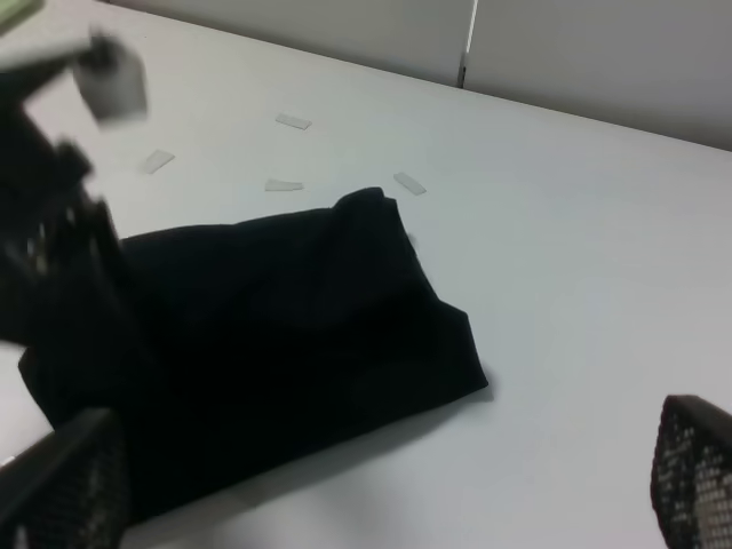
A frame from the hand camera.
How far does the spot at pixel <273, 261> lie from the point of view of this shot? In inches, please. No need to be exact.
Its depth is about 18in.
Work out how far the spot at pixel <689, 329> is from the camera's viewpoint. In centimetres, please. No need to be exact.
I'd say 49cm.
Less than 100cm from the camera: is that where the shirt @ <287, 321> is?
yes
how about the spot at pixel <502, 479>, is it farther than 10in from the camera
yes
